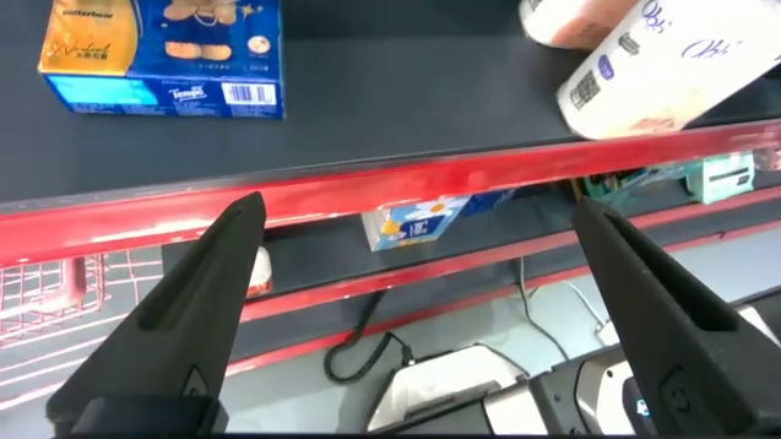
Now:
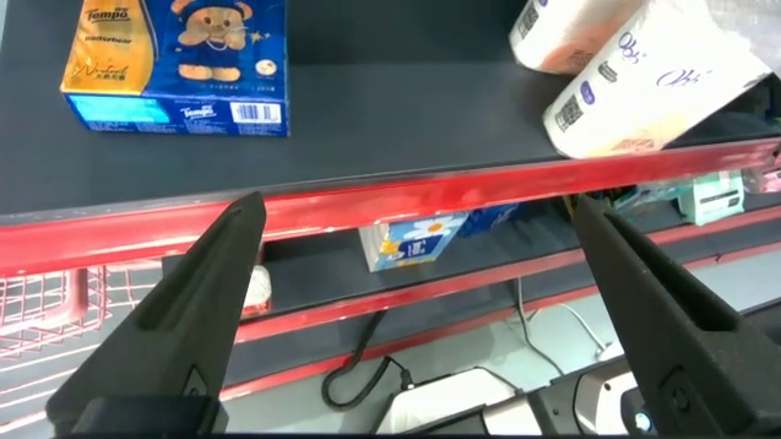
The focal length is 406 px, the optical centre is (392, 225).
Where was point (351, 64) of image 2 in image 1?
[350, 39]
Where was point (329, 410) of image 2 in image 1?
[331, 384]
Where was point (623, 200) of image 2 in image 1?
[630, 179]
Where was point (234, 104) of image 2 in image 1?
[226, 85]
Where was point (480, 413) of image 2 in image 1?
[481, 401]
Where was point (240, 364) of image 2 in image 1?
[245, 341]
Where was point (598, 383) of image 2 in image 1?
[601, 369]
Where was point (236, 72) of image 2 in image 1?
[226, 50]
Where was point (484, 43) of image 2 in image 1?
[492, 15]
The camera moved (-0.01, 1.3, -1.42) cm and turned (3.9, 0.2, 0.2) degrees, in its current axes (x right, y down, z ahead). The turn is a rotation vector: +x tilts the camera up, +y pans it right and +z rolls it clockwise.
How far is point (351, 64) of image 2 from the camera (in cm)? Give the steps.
In image 1: (350, 39)
Lens distortion: small
Corrected for the turn = (350, 39) rotated by (-3.9, -0.2, -0.2) degrees = (349, 72)
Shift in y = 72 - 64 = 8 px, too small to triangulate
Depth ~ 43.0 cm
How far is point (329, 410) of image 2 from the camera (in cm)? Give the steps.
In image 1: (331, 384)
Lens distortion: small
Corrected for the turn = (331, 384) rotated by (-3.9, -0.2, -0.2) degrees = (328, 417)
Shift in y = 417 - 410 = 7 px, too small to triangulate
Depth ~ 112.4 cm
